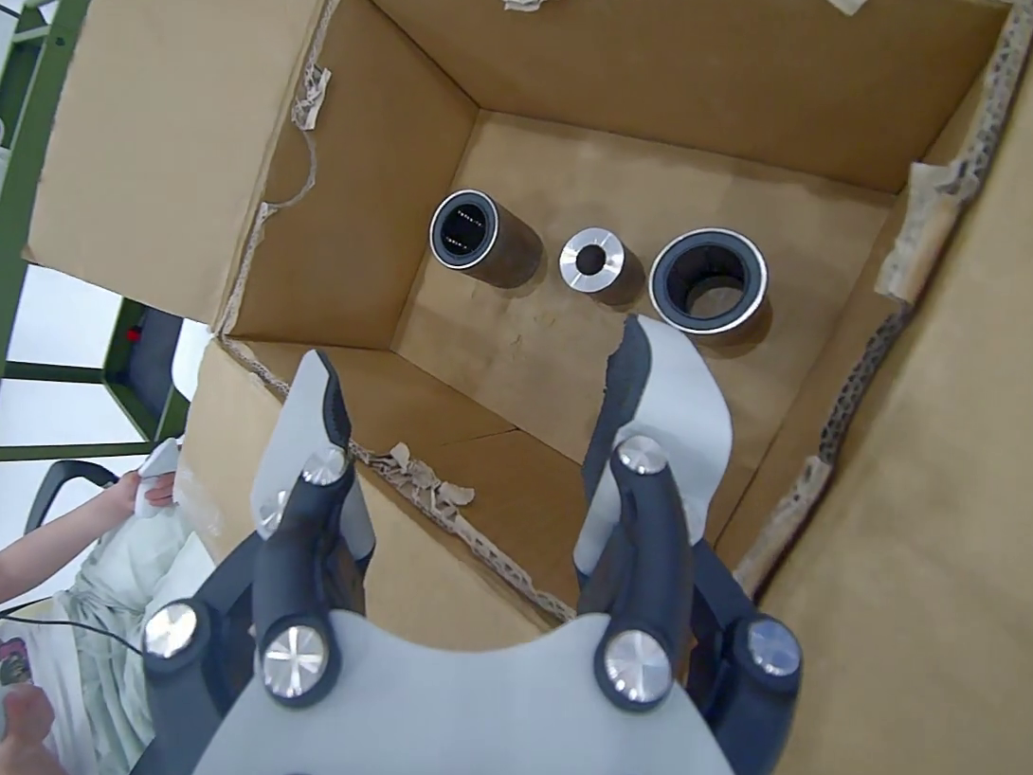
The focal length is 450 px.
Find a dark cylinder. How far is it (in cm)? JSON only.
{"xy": [511, 256], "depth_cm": 29.1}
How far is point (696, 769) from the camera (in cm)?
4.9
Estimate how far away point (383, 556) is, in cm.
18.9
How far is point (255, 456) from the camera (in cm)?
23.9
